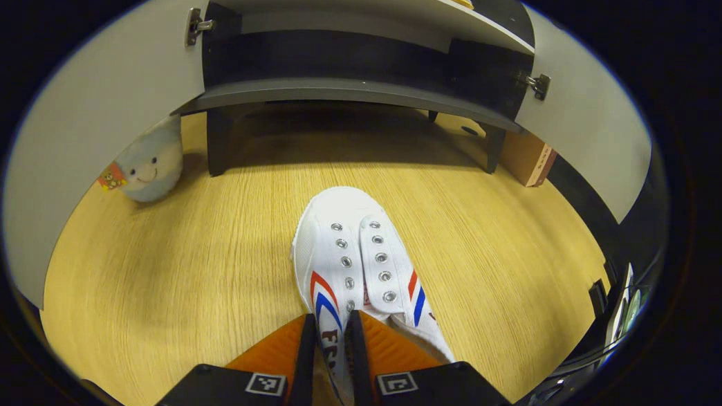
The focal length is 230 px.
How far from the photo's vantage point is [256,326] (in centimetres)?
12.3

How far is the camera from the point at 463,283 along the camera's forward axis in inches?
7.13

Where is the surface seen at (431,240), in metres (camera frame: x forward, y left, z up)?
(0.211, -0.072, -0.041)

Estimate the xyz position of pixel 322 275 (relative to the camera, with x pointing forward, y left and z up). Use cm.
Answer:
(13.2, 2.4, -5.2)

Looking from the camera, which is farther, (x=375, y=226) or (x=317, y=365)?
(x=375, y=226)

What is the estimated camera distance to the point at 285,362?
0.213 feet

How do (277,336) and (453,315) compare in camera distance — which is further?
(453,315)

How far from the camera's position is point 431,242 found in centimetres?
20.9

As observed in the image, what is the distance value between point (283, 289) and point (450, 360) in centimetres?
13.7

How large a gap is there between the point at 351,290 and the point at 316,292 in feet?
0.075

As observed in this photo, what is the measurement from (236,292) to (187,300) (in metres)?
0.046

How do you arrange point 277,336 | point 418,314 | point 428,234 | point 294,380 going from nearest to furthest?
1. point 294,380
2. point 277,336
3. point 418,314
4. point 428,234

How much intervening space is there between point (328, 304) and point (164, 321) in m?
0.142

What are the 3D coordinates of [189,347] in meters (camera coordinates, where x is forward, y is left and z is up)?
(0.092, 0.124, -0.122)

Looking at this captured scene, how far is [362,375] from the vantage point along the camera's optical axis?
58 mm

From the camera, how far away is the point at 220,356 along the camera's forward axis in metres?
0.096

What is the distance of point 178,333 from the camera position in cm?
9.6

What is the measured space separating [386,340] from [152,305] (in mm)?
188

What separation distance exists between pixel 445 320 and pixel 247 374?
157 mm

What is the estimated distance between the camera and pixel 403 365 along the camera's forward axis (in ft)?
0.215

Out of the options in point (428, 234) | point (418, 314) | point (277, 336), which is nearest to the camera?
point (277, 336)

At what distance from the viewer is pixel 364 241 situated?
0.517 ft

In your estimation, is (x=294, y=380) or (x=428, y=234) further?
(x=428, y=234)
